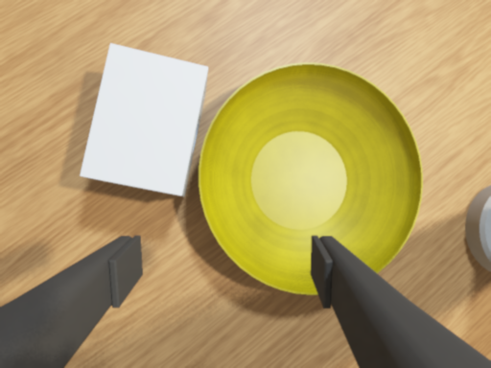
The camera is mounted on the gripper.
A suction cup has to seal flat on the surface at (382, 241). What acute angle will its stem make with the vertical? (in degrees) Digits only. 50
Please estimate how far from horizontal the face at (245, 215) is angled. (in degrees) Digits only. 31
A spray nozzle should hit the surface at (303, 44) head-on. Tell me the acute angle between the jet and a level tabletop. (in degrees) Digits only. 90
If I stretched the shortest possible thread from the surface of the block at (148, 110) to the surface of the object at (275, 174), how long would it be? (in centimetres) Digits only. 0.6
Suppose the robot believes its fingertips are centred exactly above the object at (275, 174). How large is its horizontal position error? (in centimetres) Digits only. 8.8
